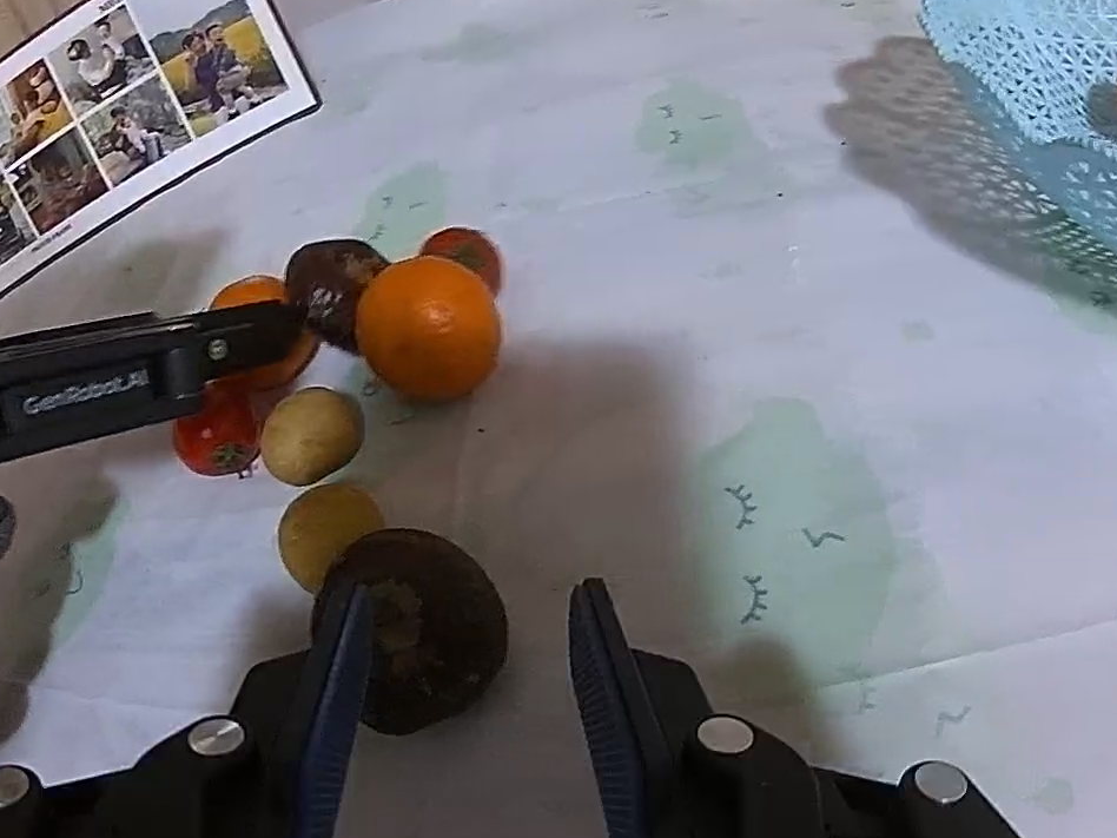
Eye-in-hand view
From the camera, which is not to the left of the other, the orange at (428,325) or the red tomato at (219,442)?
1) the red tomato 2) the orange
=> 2
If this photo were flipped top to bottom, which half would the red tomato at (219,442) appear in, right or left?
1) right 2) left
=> 2
